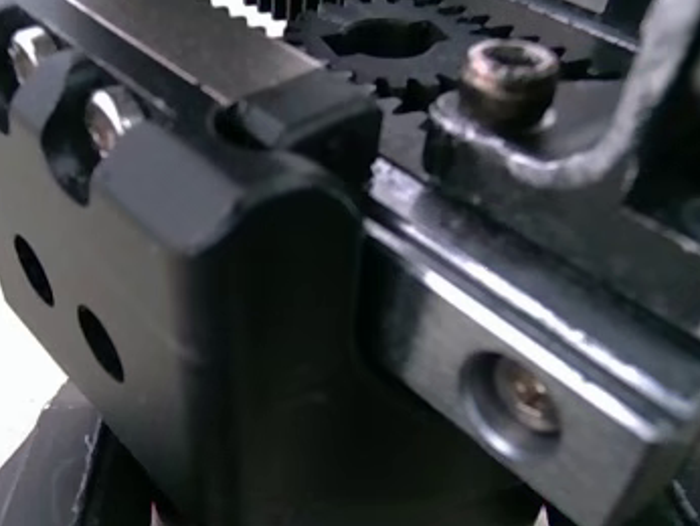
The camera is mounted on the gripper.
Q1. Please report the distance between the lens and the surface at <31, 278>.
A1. About 0.060 metres.

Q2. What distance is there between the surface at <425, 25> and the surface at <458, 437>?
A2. About 0.034 metres.

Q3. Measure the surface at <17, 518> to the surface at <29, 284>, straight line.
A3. About 0.018 metres.

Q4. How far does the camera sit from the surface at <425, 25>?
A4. About 0.066 metres.

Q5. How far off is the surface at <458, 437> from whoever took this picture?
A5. About 0.066 metres.

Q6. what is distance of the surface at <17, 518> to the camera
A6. About 0.059 metres.

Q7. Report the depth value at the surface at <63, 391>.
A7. About 0.072 metres.

